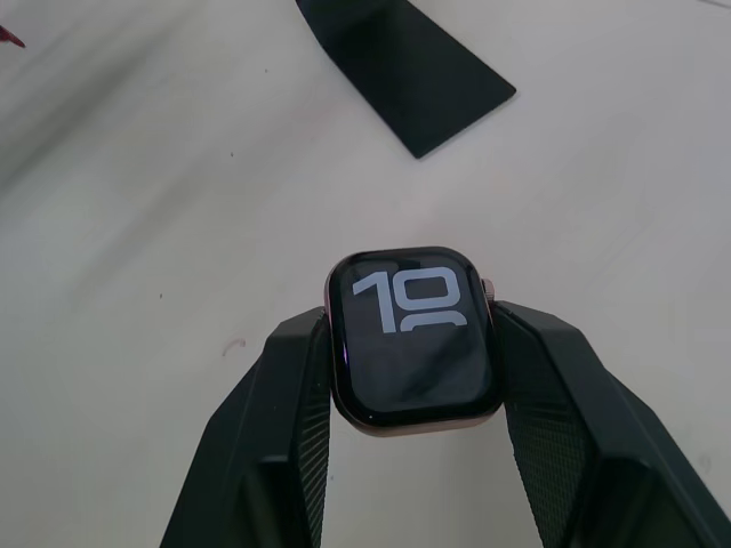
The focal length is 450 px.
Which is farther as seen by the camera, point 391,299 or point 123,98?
point 123,98

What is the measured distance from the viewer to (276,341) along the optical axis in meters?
0.080

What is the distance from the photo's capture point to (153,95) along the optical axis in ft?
0.840

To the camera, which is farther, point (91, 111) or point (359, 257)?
point (91, 111)

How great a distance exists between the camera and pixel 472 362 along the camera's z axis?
8.8cm

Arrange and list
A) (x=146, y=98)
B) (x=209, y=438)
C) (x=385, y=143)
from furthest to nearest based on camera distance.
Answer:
(x=146, y=98), (x=385, y=143), (x=209, y=438)

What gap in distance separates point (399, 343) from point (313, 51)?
0.671 ft

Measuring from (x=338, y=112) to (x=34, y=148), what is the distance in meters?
0.187

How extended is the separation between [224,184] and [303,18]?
11.4 cm

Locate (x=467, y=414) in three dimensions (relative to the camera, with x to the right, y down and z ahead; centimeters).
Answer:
(2.0, 2.7, 8.5)

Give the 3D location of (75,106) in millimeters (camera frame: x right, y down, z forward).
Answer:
(-175, -100, 269)

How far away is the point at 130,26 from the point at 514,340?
326 millimetres

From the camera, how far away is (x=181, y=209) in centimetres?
21.5

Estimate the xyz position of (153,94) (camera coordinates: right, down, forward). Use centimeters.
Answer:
(-12.2, -10.2, 25.6)

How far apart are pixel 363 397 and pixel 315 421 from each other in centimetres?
1.8

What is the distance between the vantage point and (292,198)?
203 mm

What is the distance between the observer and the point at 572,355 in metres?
0.070

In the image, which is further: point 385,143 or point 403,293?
point 385,143

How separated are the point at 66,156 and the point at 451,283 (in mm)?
254

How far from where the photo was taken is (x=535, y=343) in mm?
76

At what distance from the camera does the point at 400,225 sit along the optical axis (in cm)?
18.5

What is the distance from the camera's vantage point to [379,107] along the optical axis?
0.211m

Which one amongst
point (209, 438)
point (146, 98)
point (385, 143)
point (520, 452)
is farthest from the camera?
point (146, 98)
